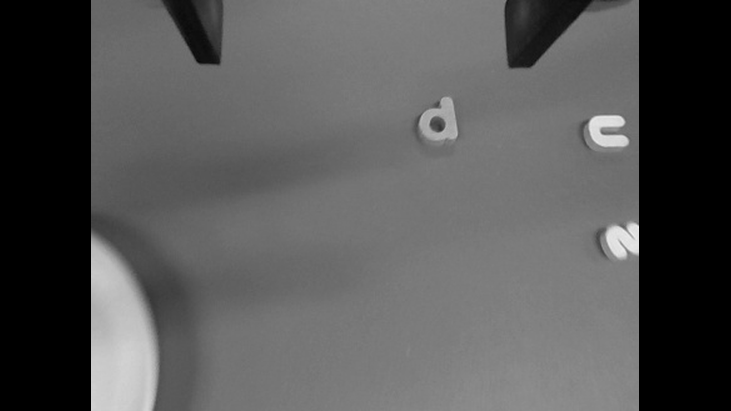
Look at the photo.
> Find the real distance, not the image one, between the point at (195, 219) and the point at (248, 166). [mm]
The Euclidean distance from the point at (195, 219) to the point at (248, 166) measures 48 millimeters.
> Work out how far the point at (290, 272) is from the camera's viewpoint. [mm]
The estimated depth of the point at (290, 272) from the camera is 296 millimeters.
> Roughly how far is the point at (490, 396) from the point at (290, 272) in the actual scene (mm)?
In the real scene, the point at (490, 396) and the point at (290, 272) are separated by 138 millimeters, point to point.
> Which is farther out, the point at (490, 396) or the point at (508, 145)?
Of the pair the point at (490, 396) and the point at (508, 145), the one farther out is the point at (508, 145).
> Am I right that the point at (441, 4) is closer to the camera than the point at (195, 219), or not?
no
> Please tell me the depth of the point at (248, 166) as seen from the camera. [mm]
The camera sees the point at (248, 166) at a depth of 317 millimeters.
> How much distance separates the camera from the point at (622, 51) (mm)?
The camera sees the point at (622, 51) at a depth of 360 millimeters.
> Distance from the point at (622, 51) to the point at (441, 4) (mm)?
Taking depth into account, the point at (441, 4) and the point at (622, 51) are 131 millimeters apart.
